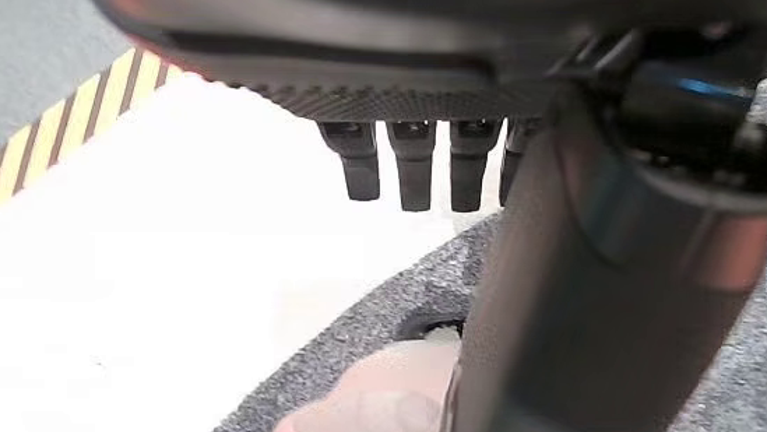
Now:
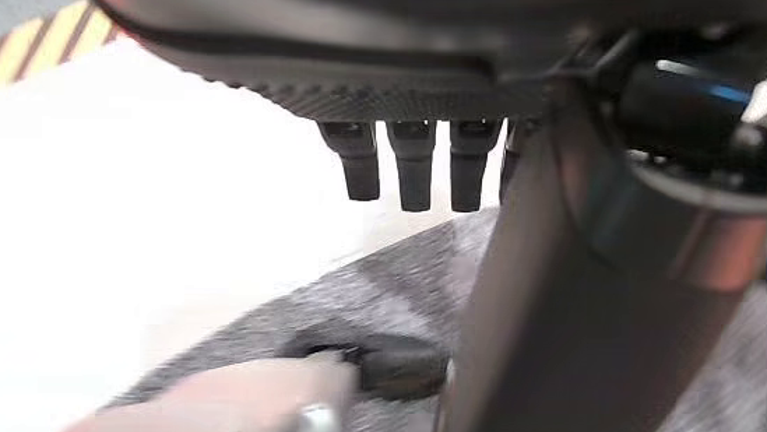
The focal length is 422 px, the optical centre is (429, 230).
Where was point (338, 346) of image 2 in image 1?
[452, 322]
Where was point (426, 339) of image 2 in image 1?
hidden
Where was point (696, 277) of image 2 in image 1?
on the gripper
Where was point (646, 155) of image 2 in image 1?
on the gripper
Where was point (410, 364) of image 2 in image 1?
hidden
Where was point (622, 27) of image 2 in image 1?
on the gripper
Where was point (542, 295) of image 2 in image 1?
on the gripper
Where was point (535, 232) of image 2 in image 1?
on the gripper
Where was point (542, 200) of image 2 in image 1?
on the gripper
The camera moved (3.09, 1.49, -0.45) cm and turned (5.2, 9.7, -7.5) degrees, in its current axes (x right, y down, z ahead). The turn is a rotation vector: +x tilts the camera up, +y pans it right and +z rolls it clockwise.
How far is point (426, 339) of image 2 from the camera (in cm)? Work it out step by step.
In image 1: hidden, so can't triangulate
Depth ≈ 50.3 cm
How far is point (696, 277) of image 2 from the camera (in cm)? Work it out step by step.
In image 1: it moves with the camera, so can't triangulate
Depth ≈ 5.7 cm
